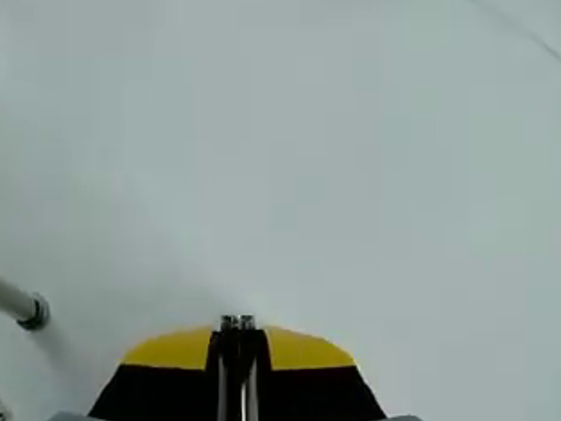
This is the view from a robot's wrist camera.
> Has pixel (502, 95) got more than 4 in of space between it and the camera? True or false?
True.
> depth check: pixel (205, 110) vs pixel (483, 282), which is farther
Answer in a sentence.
Pixel (205, 110) is further away.
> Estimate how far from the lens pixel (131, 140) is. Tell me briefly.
7.1 in or so.
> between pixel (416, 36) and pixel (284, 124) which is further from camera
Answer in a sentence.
Pixel (416, 36) is further.
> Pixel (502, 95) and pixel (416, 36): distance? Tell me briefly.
Straight line: 3.0 in.
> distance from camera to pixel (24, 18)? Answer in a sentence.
The camera is 8.9 in from pixel (24, 18).
